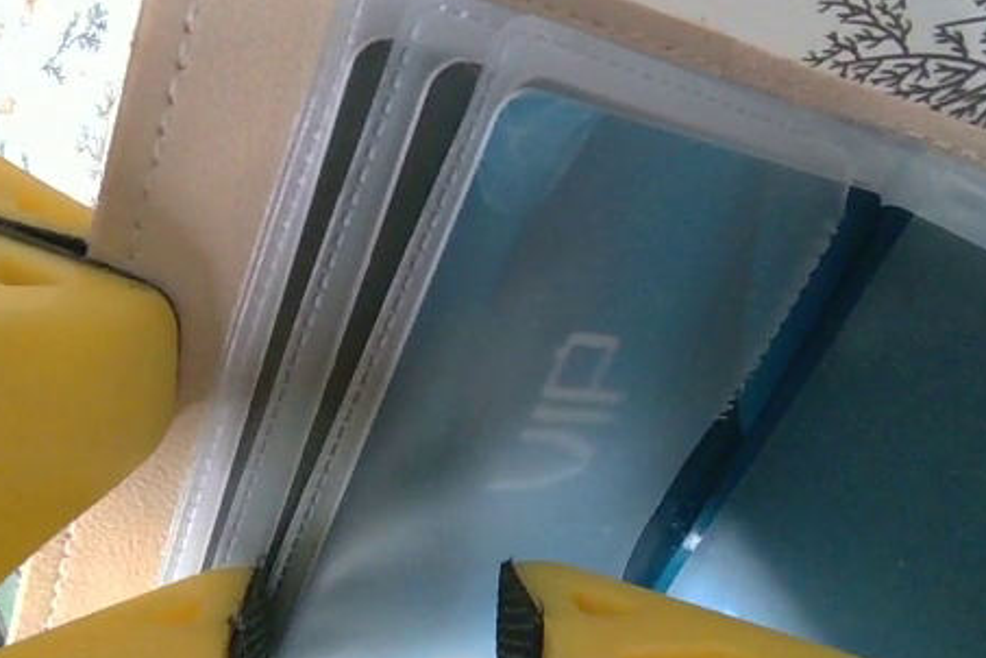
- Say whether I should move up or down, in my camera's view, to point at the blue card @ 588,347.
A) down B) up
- B
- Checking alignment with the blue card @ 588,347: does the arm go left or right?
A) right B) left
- A
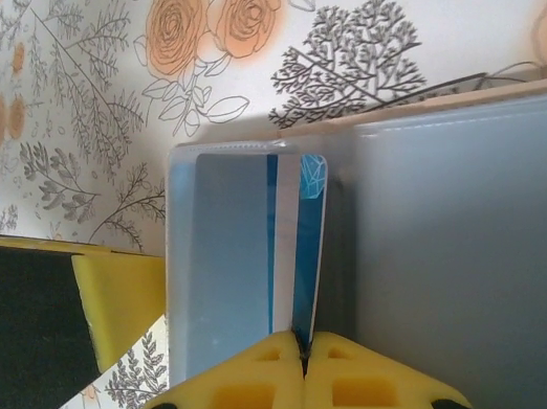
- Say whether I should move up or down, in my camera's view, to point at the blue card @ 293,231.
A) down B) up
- B
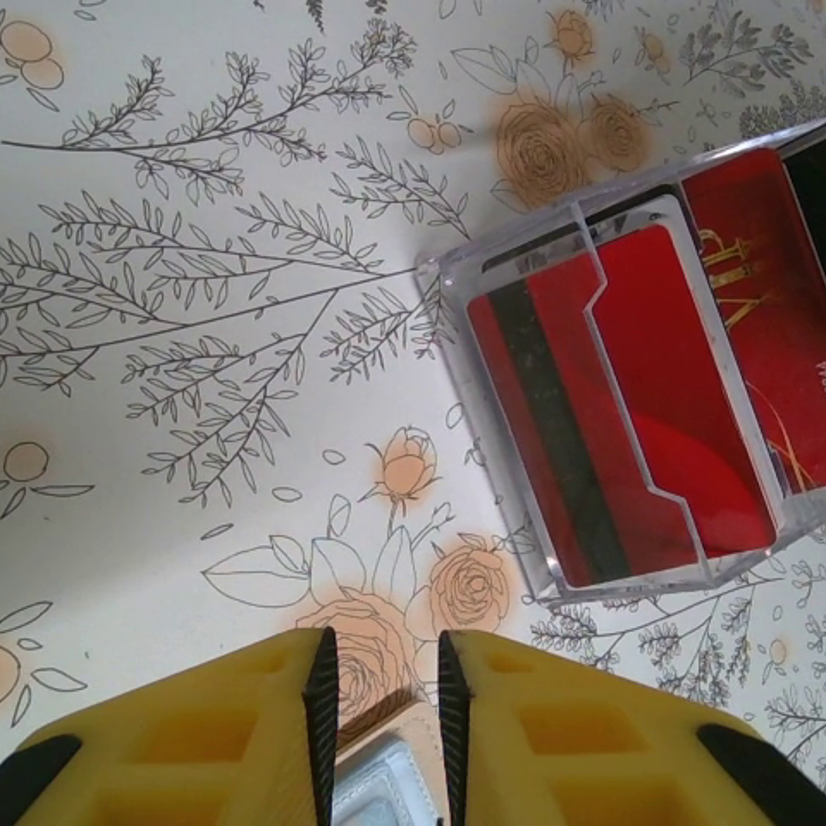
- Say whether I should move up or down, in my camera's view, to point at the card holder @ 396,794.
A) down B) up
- A
